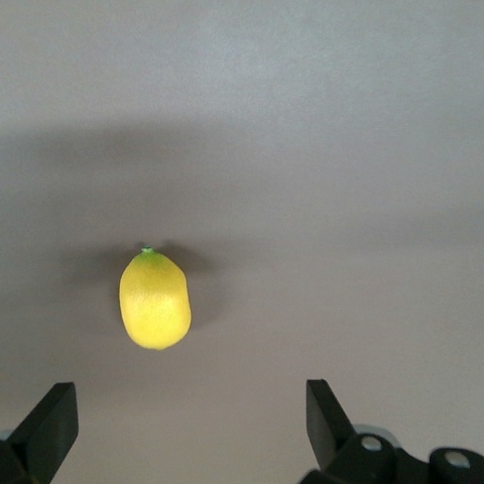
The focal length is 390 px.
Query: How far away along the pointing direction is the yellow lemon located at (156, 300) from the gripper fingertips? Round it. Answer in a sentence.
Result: The approach-axis offset between the TCP and the yellow lemon located at (156, 300) is 15 cm.
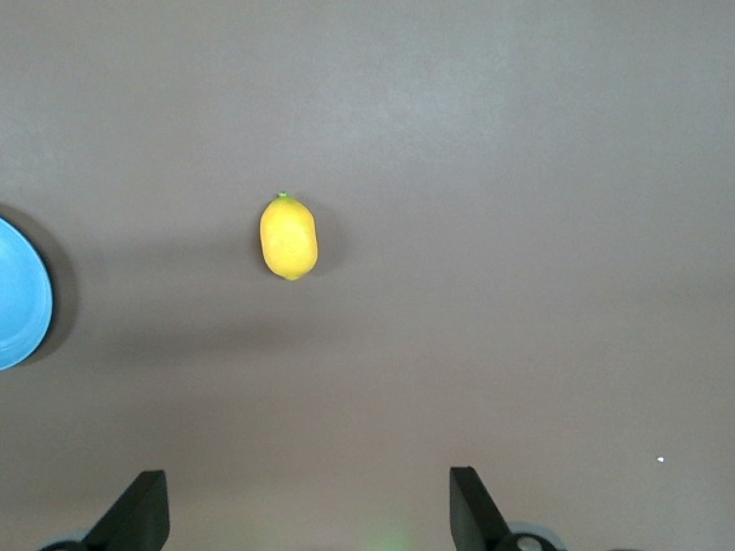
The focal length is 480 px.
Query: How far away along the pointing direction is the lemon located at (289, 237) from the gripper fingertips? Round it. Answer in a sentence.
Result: The approach-axis offset between the TCP and the lemon located at (289, 237) is 34 cm.
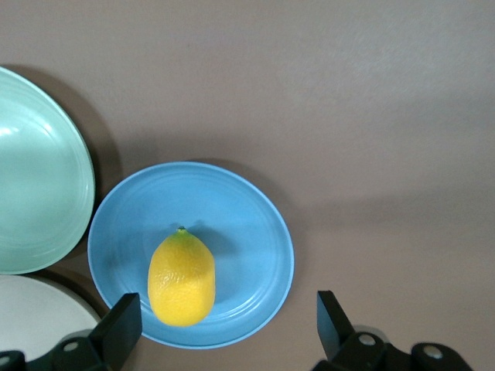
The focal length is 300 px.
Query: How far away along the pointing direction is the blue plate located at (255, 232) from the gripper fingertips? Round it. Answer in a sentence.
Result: The approach-axis offset between the TCP and the blue plate located at (255, 232) is 13 cm.
